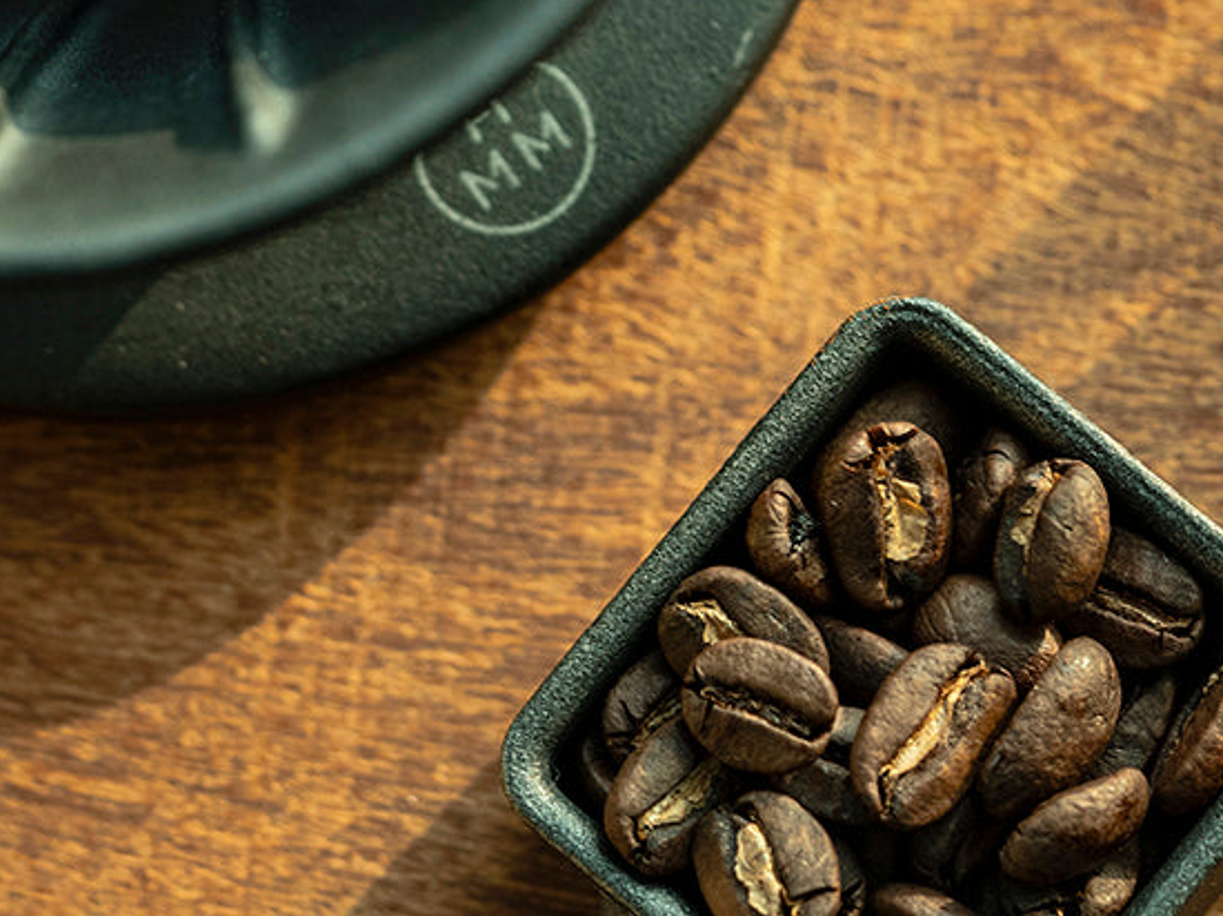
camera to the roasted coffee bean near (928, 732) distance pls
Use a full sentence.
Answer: The roasted coffee bean near (928, 732) appears at a camera distance of 20.2 cm.
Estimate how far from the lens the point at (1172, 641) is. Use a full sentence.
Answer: Measured from the camera, the point at (1172, 641) is 20.5 cm away.
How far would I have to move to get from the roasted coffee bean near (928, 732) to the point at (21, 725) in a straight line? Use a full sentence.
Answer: The 3D distance between the roasted coffee bean near (928, 732) and the point at (21, 725) comes to 6.1 cm.
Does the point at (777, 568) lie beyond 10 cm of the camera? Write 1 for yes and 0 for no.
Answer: 1
